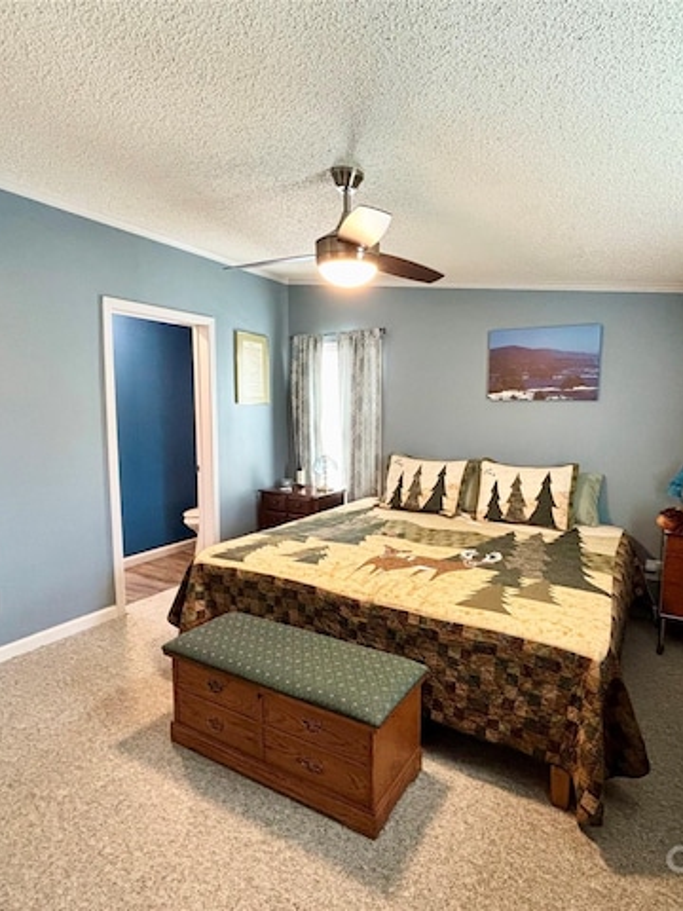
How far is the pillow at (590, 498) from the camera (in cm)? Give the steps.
Edge pixels: (589, 472), (585, 525)
Physical size ≈ 38.2 cm
Apparent size = √((589 − 585)² + (525 − 472)²) = 53 px
Focal length ≈ 490 px
Depth = focal length × physical size ÷ apparent size = 490 × 38.2 ÷ 53 = 353.2 cm
